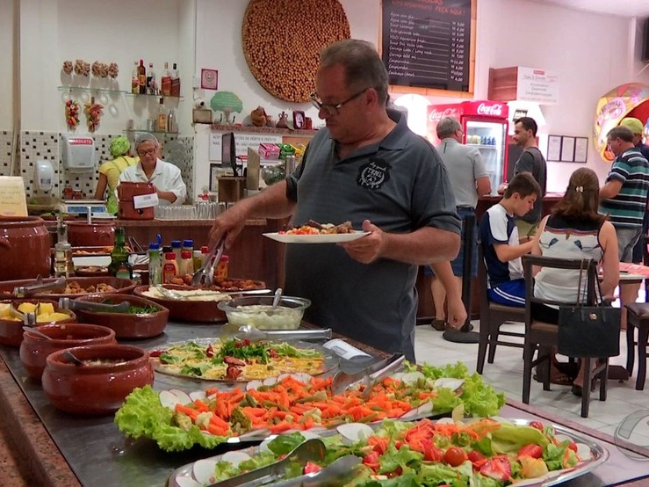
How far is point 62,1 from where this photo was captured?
6.99 metres

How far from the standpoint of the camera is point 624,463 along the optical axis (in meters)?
1.11

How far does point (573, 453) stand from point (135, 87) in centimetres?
692

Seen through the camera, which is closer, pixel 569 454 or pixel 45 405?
pixel 569 454

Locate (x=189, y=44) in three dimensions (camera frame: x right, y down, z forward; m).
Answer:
(-1.42, -2.10, 7.32)

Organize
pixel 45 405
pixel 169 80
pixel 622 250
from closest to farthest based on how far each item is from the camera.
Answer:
pixel 45 405 → pixel 622 250 → pixel 169 80

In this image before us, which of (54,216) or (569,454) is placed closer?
(569,454)

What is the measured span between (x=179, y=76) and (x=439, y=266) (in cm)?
575

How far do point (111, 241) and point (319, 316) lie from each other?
137cm

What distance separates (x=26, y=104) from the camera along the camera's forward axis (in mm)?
6741

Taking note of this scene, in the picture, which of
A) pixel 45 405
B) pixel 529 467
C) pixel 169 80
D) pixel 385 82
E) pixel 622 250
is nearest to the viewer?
pixel 529 467

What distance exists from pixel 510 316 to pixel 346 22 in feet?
15.4

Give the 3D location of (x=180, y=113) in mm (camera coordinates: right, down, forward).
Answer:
(-1587, -1427, 7650)

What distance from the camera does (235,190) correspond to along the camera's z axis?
17.3 ft

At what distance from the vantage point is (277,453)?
103 centimetres

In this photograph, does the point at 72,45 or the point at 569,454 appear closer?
the point at 569,454

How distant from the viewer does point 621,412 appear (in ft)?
14.0

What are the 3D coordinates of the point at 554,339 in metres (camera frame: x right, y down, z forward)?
(1.35, 0.56, 4.15)

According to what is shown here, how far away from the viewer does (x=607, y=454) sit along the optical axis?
107 cm

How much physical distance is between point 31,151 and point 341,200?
5.44 m

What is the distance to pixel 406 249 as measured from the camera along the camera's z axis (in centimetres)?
206

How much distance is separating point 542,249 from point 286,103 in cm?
420

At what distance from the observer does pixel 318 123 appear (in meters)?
8.20
